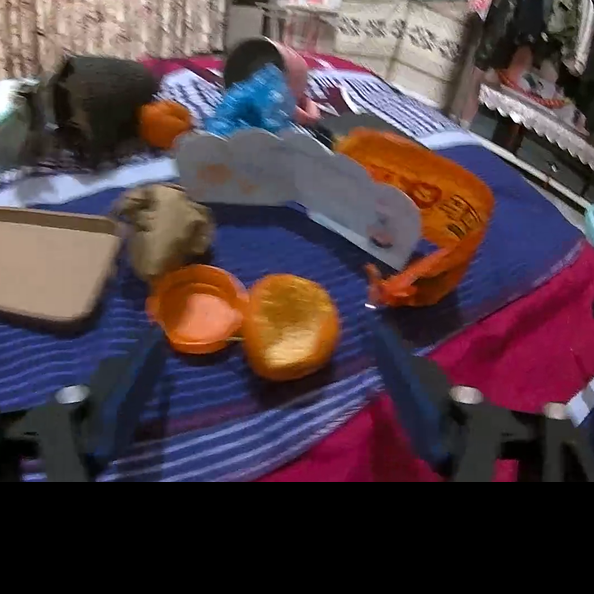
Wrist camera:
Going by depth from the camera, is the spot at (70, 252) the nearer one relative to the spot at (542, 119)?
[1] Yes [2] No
1
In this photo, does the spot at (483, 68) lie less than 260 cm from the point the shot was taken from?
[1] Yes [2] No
1
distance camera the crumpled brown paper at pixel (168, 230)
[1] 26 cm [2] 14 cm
2
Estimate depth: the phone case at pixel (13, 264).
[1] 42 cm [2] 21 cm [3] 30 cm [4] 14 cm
4
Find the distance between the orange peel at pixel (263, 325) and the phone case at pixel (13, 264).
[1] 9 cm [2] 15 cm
2
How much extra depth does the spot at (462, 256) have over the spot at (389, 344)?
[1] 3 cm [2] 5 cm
2
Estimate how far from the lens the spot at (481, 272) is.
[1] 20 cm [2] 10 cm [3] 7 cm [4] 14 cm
1
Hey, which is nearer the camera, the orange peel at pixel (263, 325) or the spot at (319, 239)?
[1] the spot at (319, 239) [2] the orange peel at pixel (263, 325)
2
